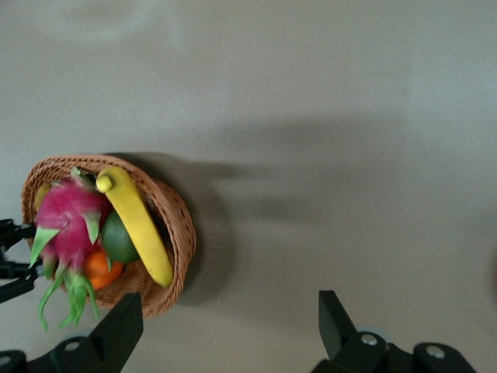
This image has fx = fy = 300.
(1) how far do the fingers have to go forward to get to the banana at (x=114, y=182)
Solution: About 25.0 cm
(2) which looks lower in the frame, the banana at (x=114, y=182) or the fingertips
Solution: The fingertips
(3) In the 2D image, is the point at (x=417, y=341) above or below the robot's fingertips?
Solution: Below
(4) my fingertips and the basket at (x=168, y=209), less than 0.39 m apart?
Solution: Yes
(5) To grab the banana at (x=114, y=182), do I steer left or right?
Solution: Left
